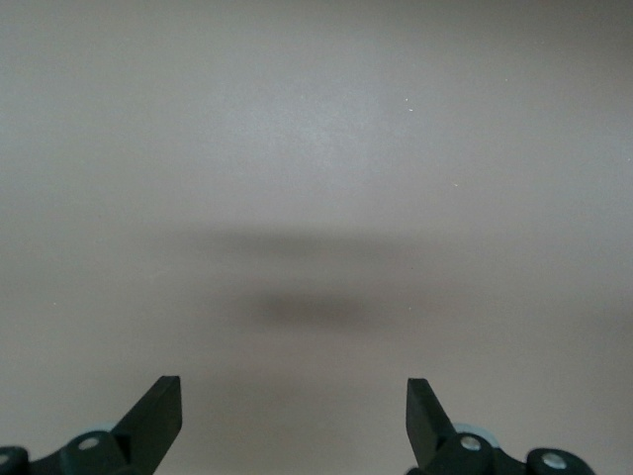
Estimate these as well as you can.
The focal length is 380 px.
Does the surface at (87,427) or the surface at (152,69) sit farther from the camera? surface at (87,427)
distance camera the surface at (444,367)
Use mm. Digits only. 483
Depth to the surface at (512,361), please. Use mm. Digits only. 481
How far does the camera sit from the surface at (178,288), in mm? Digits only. 462
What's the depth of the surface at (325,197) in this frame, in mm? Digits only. 449
